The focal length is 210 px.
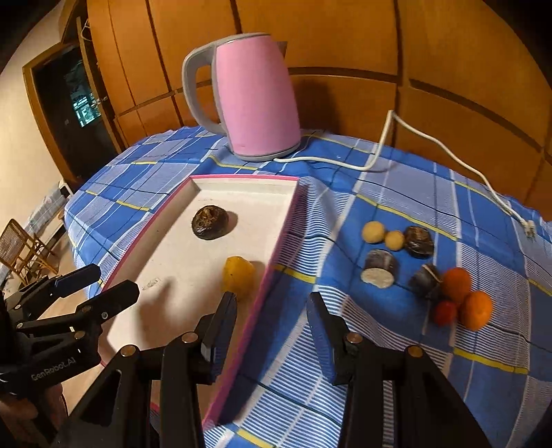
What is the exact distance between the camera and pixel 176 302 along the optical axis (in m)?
0.208

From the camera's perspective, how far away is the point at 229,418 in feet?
0.421

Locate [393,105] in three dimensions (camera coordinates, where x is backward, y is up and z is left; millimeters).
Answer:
(-321, 282, -253)

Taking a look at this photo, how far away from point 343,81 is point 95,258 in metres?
0.603

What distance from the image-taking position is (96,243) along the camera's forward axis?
30.9 cm

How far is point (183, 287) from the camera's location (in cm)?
22.1

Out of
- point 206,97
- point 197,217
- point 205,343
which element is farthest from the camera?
point 206,97

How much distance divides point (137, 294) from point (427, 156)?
1.776ft

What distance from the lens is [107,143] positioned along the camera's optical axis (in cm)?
176.1

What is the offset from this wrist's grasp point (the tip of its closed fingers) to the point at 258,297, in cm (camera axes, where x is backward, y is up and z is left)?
(-4.5, -1.2, 1.2)

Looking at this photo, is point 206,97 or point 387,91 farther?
point 206,97

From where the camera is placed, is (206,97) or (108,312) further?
(206,97)

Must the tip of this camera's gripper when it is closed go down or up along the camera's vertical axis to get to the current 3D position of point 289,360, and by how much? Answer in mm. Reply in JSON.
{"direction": "down", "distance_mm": 65}

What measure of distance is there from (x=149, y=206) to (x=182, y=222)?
0.410 feet

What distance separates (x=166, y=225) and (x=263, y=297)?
19.6cm

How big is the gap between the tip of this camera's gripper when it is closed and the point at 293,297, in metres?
0.075

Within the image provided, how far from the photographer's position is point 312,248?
226 mm

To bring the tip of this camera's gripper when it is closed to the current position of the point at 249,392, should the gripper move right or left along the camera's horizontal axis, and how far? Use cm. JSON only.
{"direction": "left", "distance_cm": 1.9}

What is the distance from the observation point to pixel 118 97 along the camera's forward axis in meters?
0.769

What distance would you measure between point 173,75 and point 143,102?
0.322m

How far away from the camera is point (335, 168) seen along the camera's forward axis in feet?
1.077

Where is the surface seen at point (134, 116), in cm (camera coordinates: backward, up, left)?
(-84.3, 68.5, 75.9)

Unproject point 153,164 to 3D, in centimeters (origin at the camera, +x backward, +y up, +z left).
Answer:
(-49.6, 21.0, 32.7)

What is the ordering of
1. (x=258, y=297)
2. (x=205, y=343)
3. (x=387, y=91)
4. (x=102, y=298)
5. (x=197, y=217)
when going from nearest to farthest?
(x=205, y=343), (x=102, y=298), (x=258, y=297), (x=197, y=217), (x=387, y=91)

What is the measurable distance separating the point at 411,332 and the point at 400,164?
1.014ft

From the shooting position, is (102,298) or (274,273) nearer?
(102,298)

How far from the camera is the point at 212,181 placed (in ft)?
1.071
